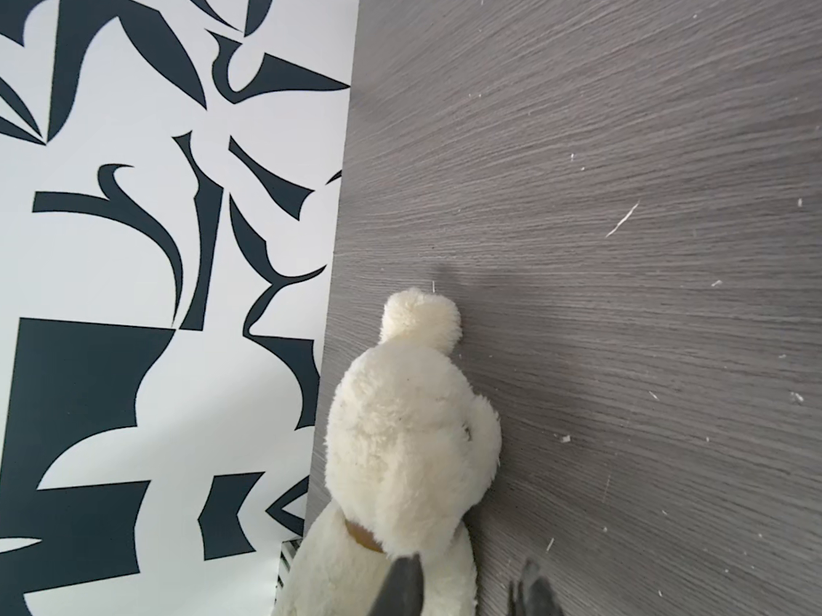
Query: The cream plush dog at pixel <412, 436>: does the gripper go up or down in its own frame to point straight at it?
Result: Go down.
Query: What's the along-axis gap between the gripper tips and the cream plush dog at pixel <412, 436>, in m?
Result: The cream plush dog at pixel <412, 436>: 0.134 metres.
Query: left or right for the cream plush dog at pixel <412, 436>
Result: Easy: left.
